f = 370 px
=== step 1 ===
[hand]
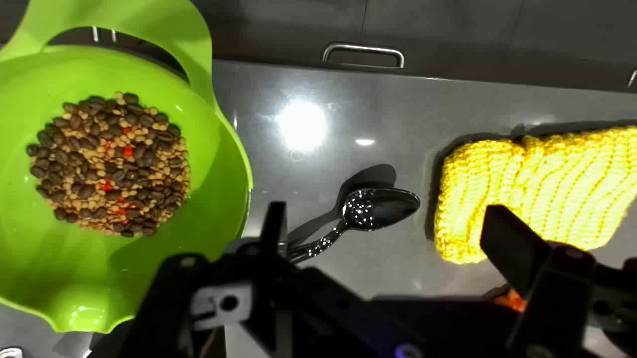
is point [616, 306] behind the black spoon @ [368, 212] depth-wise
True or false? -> false
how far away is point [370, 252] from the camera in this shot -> 417 mm
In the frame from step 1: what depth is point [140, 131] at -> 278 mm
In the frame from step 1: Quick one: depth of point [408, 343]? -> 70 mm
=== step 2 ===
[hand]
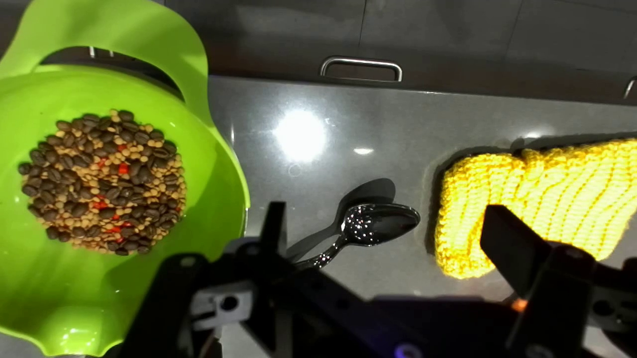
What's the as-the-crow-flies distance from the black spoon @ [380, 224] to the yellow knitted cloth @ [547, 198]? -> 200 mm
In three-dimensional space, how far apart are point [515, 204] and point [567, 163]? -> 66 mm
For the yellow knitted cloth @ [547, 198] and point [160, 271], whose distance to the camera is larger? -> the yellow knitted cloth @ [547, 198]
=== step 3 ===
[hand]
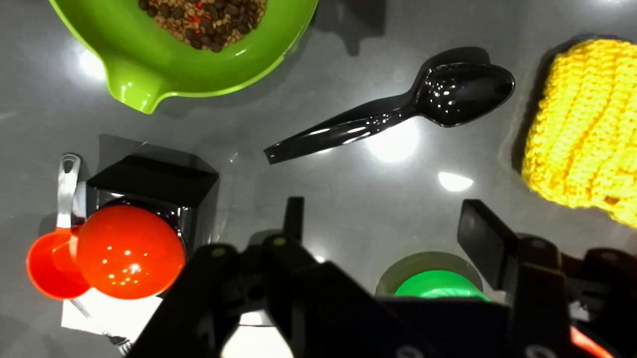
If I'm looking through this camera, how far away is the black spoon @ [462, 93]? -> 311 mm
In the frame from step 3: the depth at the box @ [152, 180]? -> 323 mm
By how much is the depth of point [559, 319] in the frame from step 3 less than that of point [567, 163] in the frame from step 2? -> 307 mm
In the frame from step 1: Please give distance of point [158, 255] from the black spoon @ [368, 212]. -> 196 mm
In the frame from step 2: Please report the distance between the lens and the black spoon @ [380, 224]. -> 355 mm
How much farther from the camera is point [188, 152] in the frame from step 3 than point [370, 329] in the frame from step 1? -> 294 mm
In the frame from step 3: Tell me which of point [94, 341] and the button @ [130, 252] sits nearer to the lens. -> the button @ [130, 252]
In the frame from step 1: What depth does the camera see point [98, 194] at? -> 290 mm
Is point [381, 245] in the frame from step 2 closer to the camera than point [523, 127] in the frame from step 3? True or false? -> false
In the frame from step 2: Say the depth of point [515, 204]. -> 397 mm
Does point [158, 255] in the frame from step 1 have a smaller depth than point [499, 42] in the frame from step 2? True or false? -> true
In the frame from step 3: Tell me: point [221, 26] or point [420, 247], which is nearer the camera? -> point [221, 26]
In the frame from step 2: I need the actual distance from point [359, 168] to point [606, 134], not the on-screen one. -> 300 mm
